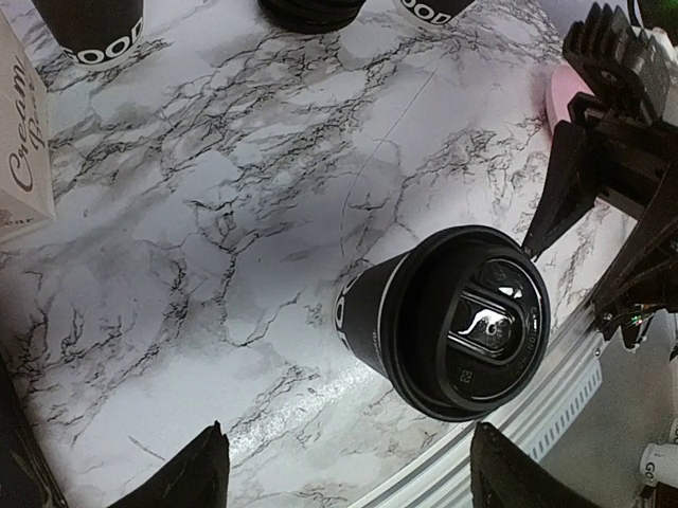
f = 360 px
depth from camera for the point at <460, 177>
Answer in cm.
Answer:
That's 29.8 centimeters.
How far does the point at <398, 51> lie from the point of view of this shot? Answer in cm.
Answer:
29.2 centimeters or so.
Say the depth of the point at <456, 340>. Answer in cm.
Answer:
That's 13.0 centimeters.
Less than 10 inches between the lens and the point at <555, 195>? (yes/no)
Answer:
yes
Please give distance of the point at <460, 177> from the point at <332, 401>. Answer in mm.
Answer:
I'd say 213 millimeters.
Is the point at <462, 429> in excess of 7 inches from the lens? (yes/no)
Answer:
yes
